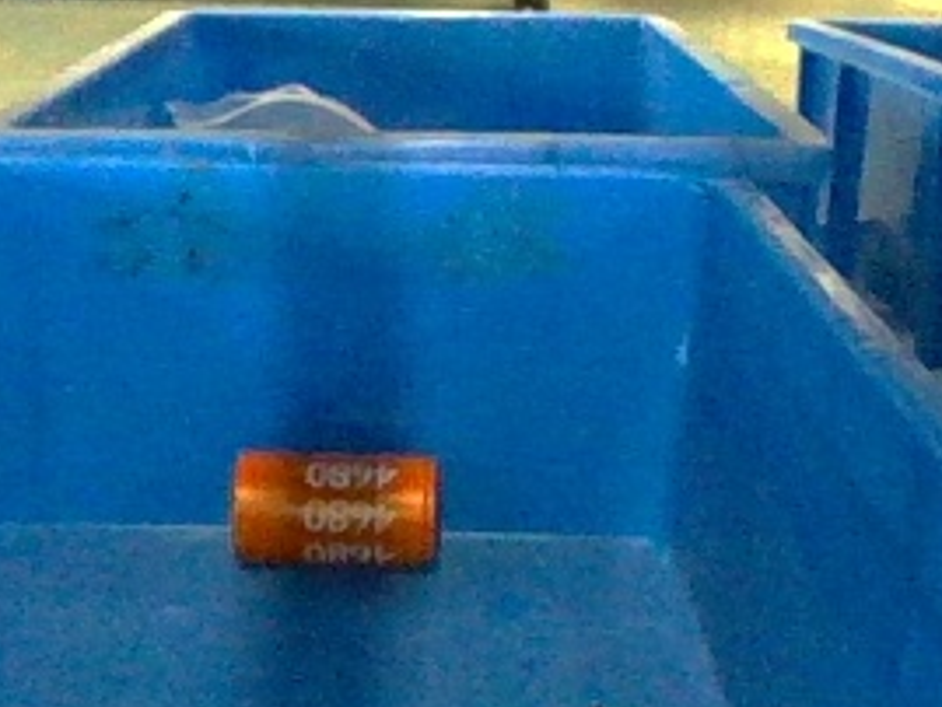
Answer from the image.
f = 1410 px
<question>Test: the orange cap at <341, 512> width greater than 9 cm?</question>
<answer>no</answer>
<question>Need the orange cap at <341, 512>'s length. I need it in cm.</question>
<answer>8.0 cm</answer>
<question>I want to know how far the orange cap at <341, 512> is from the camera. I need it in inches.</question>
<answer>21.4 in</answer>
